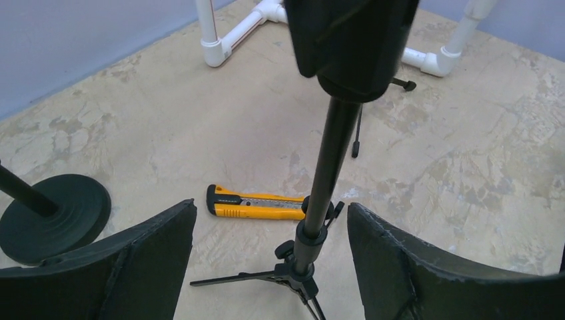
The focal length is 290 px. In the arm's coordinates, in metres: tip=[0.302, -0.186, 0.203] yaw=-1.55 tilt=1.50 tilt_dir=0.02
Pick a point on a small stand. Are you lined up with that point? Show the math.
Small stand: at (55, 216)
Going straight down, the gripper lands at: (277, 296)
Error right in the image ≈ -0.248 m
Error up in the image ≈ 0.075 m
Image right, in the arm's axes = (cos(yaw), sin(yaw)) = (cos(-1.55), sin(-1.55)) = (0.021, -1.000)
Image up, in the arm's axes = (-sin(yaw), cos(yaw)) = (1.000, 0.021)
Move = error right · image right + error up · image up = -0.248 · (0.021, -1.000) + 0.075 · (1.000, 0.021) = (0.070, 0.250) m
New position = tip + move = (0.302, -0.186) + (0.070, 0.250) = (0.372, 0.064) m
Distance to move = √(0.070² + 0.250²) = 0.260 m
Lined up (within 0.02 m)? 0.260 ≥ 0.02, so no
